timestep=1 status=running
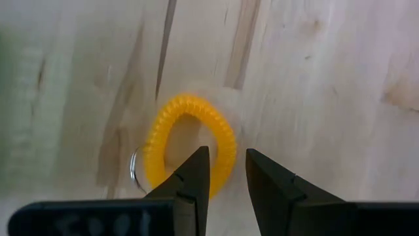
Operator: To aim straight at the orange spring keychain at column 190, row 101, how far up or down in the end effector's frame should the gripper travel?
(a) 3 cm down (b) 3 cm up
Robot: b
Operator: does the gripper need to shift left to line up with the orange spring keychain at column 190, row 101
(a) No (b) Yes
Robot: b
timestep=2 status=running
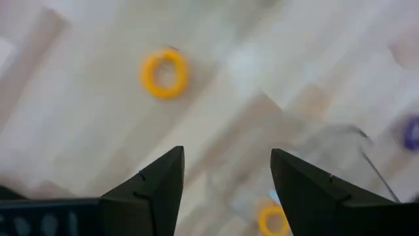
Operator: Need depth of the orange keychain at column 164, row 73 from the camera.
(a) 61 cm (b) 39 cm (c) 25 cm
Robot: c
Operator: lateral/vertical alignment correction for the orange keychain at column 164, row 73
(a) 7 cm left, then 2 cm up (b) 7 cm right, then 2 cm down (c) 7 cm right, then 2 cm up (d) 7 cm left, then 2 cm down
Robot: a
